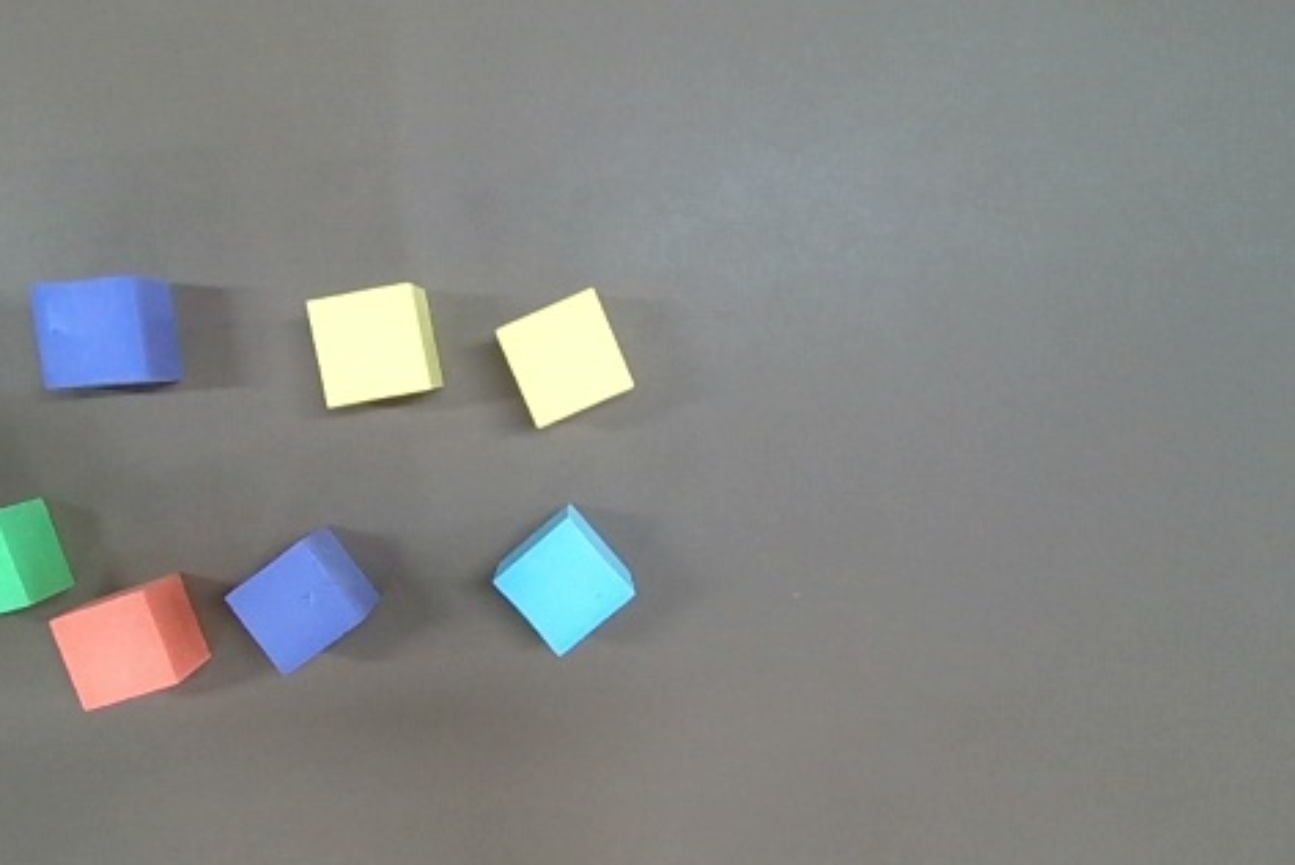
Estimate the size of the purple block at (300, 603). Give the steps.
True size ≈ 7.3 cm
Opposite edges: (256, 637), (355, 563)
Size in the image = √((355 − 256)² + (637 − 563)²) = 124 px
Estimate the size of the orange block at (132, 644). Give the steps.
True size ≈ 8.1 cm
Opposite edges: (66, 669), (197, 620)
Size in the image = √((197 − 66)² + (669 − 620)²) = 140 px
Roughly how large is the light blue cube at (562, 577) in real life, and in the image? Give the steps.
True size ≈ 6.5 cm
Opposite edges: (529, 539), (601, 623)
Size in the image = √((601 − 529)² + (623 − 539)²) = 111 px
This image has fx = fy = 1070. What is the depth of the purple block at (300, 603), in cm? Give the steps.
Depth = focal length × true size / size in the image = 1070 × 7.3 / 124 = 63.0 cm
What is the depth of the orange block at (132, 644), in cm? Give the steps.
Depth = focal length × true size / size in the image = 1070 × 8.1 / 140 = 61.9 cm
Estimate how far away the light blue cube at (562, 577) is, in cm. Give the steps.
Depth = focal length × true size / size in the image = 1070 × 6.5 / 111 = 62.7 cm
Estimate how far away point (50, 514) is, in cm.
68.0
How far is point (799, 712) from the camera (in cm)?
69.3
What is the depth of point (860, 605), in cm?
67.9
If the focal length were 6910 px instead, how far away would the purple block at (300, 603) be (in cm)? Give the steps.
Depth = focal length × true size / size in the image = 6910 × 7.3 / 124 = 406.8 cm
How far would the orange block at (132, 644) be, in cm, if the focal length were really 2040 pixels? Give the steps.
Depth = focal length × true size / size in the image = 2040 × 8.1 / 140 = 118.0 cm
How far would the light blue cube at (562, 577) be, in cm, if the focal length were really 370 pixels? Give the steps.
Depth = focal length × true size / size in the image = 370 × 6.5 / 111 = 21.7 cm
